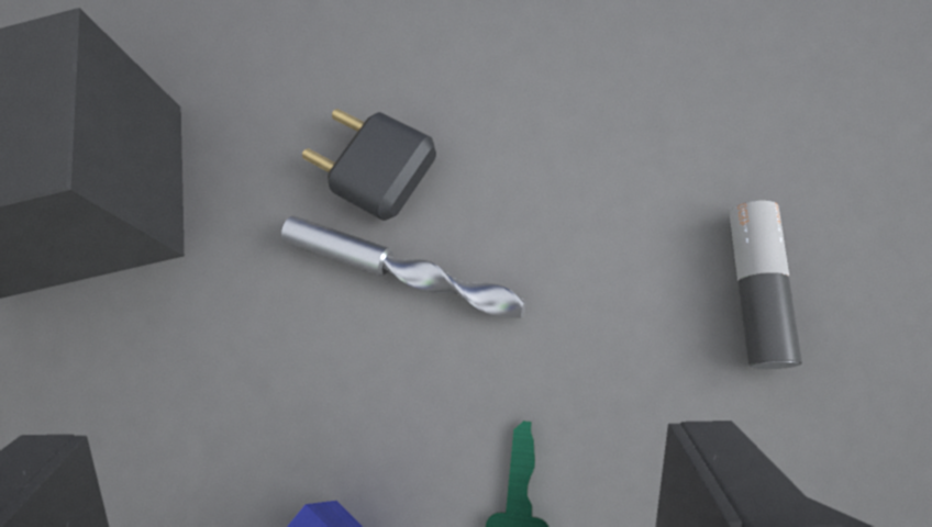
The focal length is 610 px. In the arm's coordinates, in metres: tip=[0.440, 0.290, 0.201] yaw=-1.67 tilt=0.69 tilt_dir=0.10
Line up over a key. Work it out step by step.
Key: pixel (519, 483)
Spot straight below the gripper: (472, 480)
Error right in the image: about 0.014 m
Error up in the image: about -0.002 m
Image right, in the arm's axes = (cos(yaw), sin(yaw)) = (cos(-1.67), sin(-1.67)) = (-0.099, -0.995)
Image up, in the arm's axes = (-sin(yaw), cos(yaw)) = (0.995, -0.099)
Move = error right * image right + error up * image up = 0.014 * (-0.099, -0.995) + (-0.002) * (0.995, -0.099) = (-0.003, -0.014) m
Goal = tip + move = (0.440, 0.290) + (-0.003, -0.014) = (0.437, 0.276) m
Length of the move = sqrt((-0.003)^2 + (-0.014)^2) = 0.014 m
Lined up before moving (within 0.02 m)? 0.014 < 0.02, so yes
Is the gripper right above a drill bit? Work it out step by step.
Drill bit: pixel (402, 269)
Spot straight below the gripper: (472, 480)
Error right in the image: about -0.021 m
Error up in the image: about 0.066 m
Image right, in the arm's axes = (cos(yaw), sin(yaw)) = (cos(-1.67), sin(-1.67)) = (-0.099, -0.995)
Image up, in the arm's axes = (-sin(yaw), cos(yaw)) = (0.995, -0.099)
Move = error right * image right + error up * image up = -0.021 * (-0.099, -0.995) + 0.066 * (0.995, -0.099) = (0.068, 0.014) m
Goal = tip + move = (0.440, 0.290) + (0.068, 0.014) = (0.508, 0.304) m
Length of the move = sqrt(0.068^2 + 0.014^2) = 0.069 m
Lined up (within 0.02 m)? 0.069 >= 0.02, so no
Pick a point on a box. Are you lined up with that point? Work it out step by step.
Box: pixel (82, 157)
Spot straight below the gripper: (472, 480)
Error right in the image: about -0.108 m
Error up in the image: about 0.092 m
Image right, in the arm's axes = (cos(yaw), sin(yaw)) = (cos(-1.67), sin(-1.67)) = (-0.099, -0.995)
Image up, in the arm's axes = (-sin(yaw), cos(yaw)) = (0.995, -0.099)
Move = error right * image right + error up * image up = -0.108 * (-0.099, -0.995) + 0.092 * (0.995, -0.099) = (0.102, 0.098) m
Goal = tip + move = (0.440, 0.290) + (0.102, 0.098) = (0.542, 0.388) m
Length of the move = sqrt(0.102^2 + 0.098^2) = 0.141 m
Lined up (within 0.02 m)? 0.141 >= 0.02, so no
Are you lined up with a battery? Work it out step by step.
Battery: pixel (764, 287)
Spot straight below the gripper: (472, 480)
Error right in the image: about 0.089 m
Error up in the image: about 0.051 m
Image right, in the arm's axes = (cos(yaw), sin(yaw)) = (cos(-1.67), sin(-1.67)) = (-0.099, -0.995)
Image up, in the arm's axes = (-sin(yaw), cos(yaw)) = (0.995, -0.099)
Move = error right * image right + error up * image up = 0.089 * (-0.099, -0.995) + 0.051 * (0.995, -0.099) = (0.042, -0.094) m
Goal = tip + move = (0.440, 0.290) + (0.042, -0.094) = (0.482, 0.196) m
Length of the move = sqrt(0.042^2 + (-0.094)^2) = 0.103 m
Lined up (within 0.02 m)? 0.103 >= 0.02, so no
